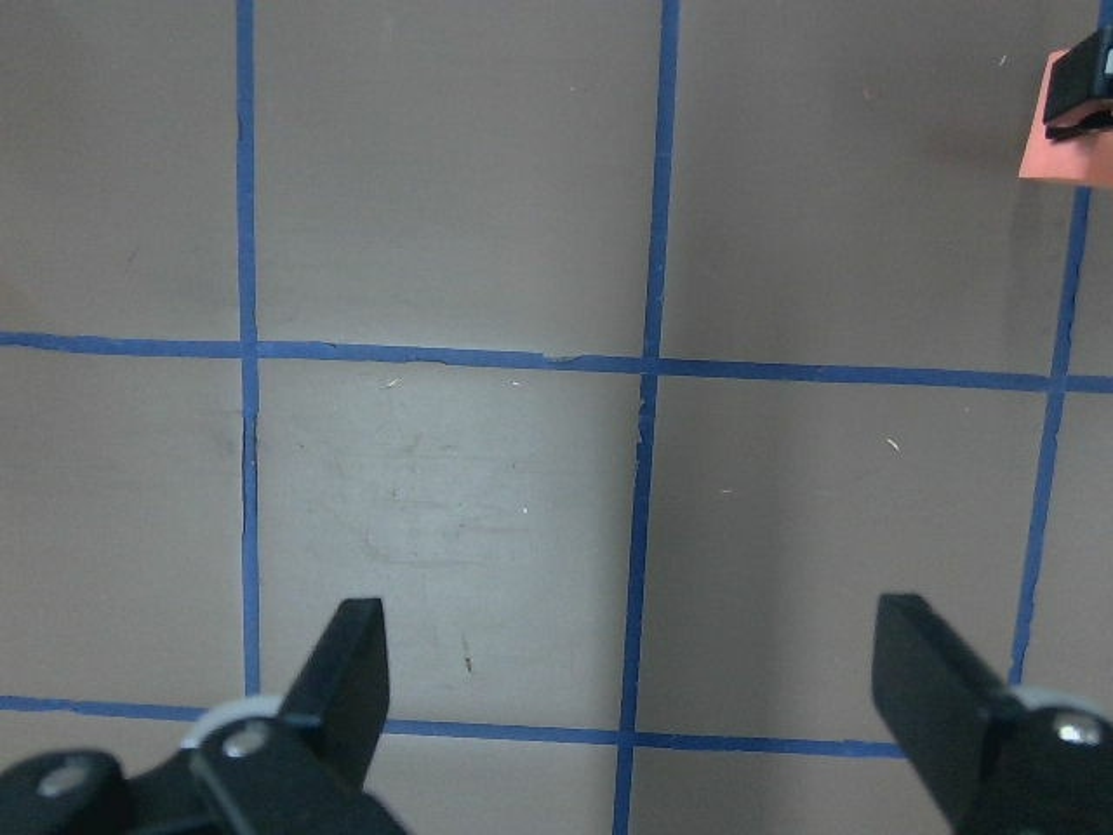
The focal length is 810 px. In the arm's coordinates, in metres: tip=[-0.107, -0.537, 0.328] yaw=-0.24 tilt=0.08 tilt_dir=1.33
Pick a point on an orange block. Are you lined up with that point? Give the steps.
Orange block: pixel (1080, 160)
Spot straight below the gripper: (603, 410)
Gap right in the picture: about 0.227 m
Gap up in the picture: about 0.125 m
Picture right, in the arm's axes = (cos(yaw), sin(yaw)) = (cos(-0.24), sin(-0.24)) = (0.971, -0.238)
Picture up, in the arm's axes = (-sin(yaw), cos(yaw)) = (0.238, 0.971)
Move = gap right * picture right + gap up * picture up = 0.227 * (0.971, -0.238) + 0.125 * (0.238, 0.971) = (0.250, 0.067) m
New position = tip + move = (-0.107, -0.537) + (0.250, 0.067) = (0.143, -0.470) m
Distance to move = sqrt(0.250^2 + 0.067^2) = 0.259 m
Lined up (within 0.02 m)? 0.259 >= 0.02, so no
